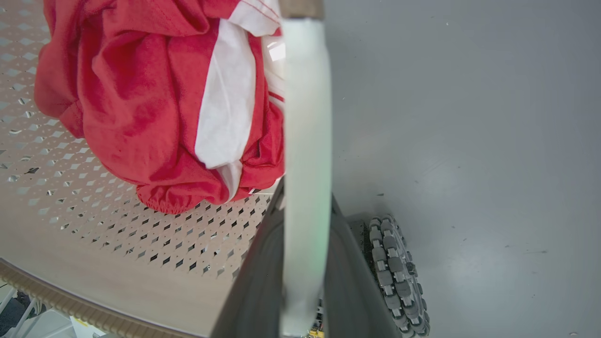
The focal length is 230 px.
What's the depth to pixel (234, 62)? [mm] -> Roughly 183 millimetres from the viewpoint.
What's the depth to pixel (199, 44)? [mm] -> Roughly 169 millimetres from the viewpoint.
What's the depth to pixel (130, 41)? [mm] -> Roughly 171 millimetres from the viewpoint.
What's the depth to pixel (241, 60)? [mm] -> Roughly 183 millimetres from the viewpoint.
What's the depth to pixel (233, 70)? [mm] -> Roughly 184 millimetres from the viewpoint.
